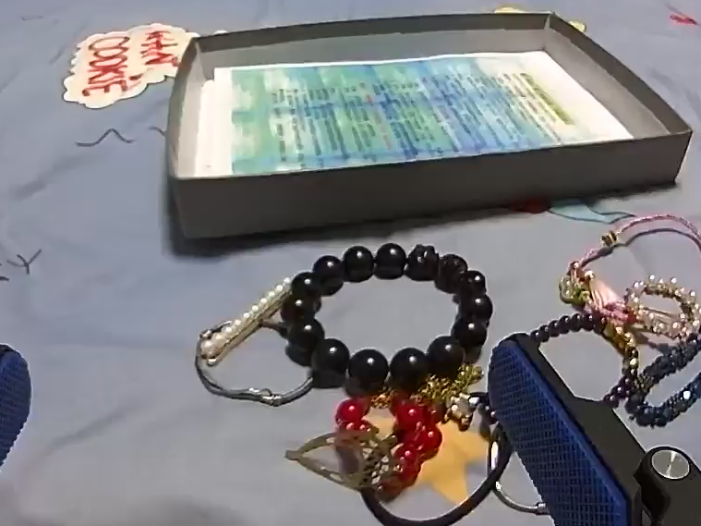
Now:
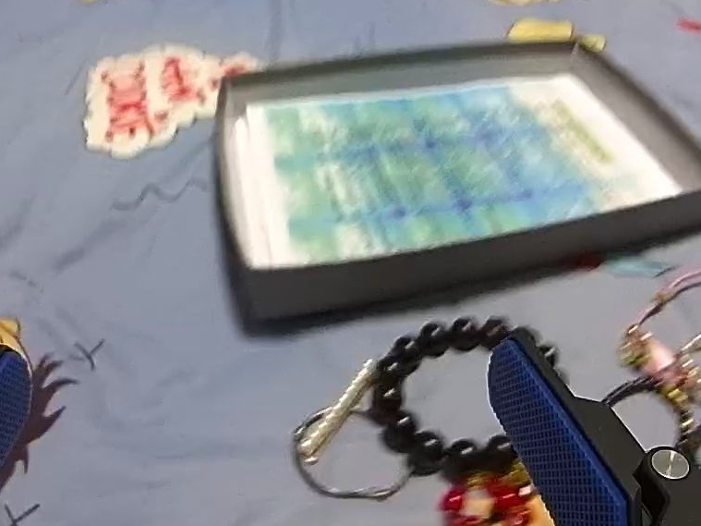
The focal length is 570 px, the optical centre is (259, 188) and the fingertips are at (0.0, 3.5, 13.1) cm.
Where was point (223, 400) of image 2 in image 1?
[137, 302]
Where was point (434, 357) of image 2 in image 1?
[357, 282]
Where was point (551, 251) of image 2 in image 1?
[497, 193]
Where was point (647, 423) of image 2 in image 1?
[591, 361]
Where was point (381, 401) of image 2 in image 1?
[290, 311]
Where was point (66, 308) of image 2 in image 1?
[17, 228]
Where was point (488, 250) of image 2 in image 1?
[422, 178]
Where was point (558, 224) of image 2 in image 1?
[494, 155]
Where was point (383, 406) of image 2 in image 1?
[292, 316]
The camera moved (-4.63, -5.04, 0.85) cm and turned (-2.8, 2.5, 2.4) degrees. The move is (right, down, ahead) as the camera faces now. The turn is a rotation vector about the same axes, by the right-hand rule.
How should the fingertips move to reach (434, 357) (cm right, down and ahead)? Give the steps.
Match in image 1: (357, 282)
Lens distortion: too large to triangulate
Depth ≈ 24.1 cm
Right of the camera ≈ 7.9 cm
Down from the camera ≈ 7.6 cm
From the fingertips = (right, down, depth) − fingertips = (7.9, 7.6, 24.1) − (0.0, 3.5, 13.1) = (7.9, 4.1, 11.0) cm
Would closing now pinch that exact spot? no
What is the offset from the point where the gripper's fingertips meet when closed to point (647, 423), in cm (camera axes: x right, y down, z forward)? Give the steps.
Match in image 1: (591, 361)
Lens distortion: too large to triangulate
Depth ≈ 19.2 cm
Right of the camera ≈ 17.1 cm
Down from the camera ≈ 10.4 cm
From the fingertips = (right, down, depth) − fingertips = (17.1, 10.4, 19.2) − (0.0, 3.5, 13.1) = (17.1, 6.9, 6.1) cm
Would closing now pinch that exact spot? no
